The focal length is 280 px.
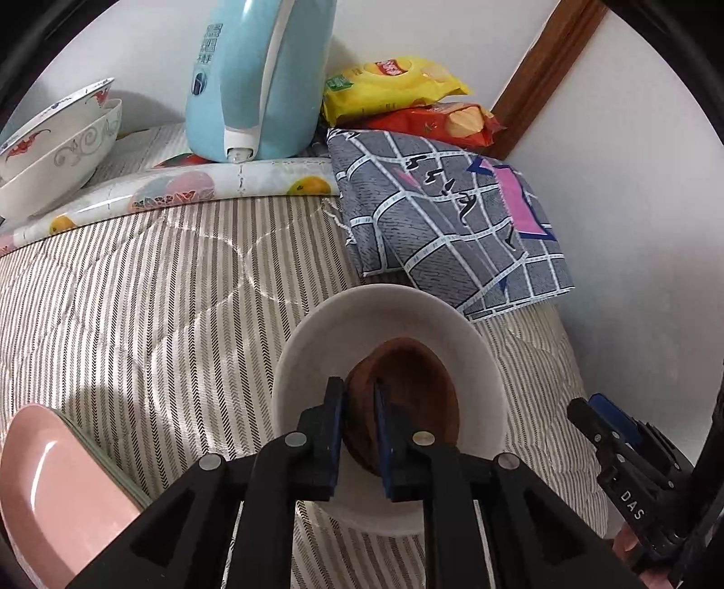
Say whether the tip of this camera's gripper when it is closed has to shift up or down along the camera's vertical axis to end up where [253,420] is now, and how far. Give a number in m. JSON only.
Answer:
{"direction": "down", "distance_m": 0.026}

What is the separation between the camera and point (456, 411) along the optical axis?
131mm

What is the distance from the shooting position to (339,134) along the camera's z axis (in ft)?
0.64

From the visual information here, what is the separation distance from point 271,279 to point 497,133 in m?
0.50

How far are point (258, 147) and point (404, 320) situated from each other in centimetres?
19.7

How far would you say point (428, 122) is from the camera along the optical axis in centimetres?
24.2

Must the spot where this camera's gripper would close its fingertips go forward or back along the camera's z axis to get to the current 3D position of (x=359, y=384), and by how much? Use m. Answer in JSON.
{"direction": "back", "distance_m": 0.018}

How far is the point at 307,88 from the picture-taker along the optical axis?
186 mm

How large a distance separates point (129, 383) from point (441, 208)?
0.865 feet

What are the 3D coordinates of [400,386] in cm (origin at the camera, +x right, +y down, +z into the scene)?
(2.0, 3.4, 13.0)

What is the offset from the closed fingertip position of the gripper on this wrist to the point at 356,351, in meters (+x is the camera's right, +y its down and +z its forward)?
(-0.001, -0.015, 0.017)

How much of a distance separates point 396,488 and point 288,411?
0.193ft

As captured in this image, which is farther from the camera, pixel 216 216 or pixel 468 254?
pixel 216 216

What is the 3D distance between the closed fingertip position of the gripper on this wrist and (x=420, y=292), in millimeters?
60

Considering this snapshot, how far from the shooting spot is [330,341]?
135 millimetres

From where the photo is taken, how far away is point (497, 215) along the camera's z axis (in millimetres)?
247

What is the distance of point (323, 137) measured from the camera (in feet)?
0.89

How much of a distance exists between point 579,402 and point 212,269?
0.912 feet

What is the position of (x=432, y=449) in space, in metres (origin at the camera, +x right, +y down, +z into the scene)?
(0.021, 0.039, 0.072)

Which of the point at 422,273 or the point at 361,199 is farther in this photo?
the point at 361,199

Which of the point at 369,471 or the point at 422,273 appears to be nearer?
the point at 369,471

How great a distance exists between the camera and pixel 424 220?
0.17 metres

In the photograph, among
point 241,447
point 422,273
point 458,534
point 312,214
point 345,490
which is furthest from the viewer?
point 312,214

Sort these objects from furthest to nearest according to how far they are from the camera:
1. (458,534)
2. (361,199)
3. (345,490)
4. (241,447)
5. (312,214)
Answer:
(312,214) > (361,199) > (241,447) > (345,490) > (458,534)

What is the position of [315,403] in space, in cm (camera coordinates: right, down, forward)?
(-2.0, 4.3, 12.7)

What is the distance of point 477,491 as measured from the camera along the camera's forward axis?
0.205 ft

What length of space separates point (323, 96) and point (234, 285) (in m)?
0.22
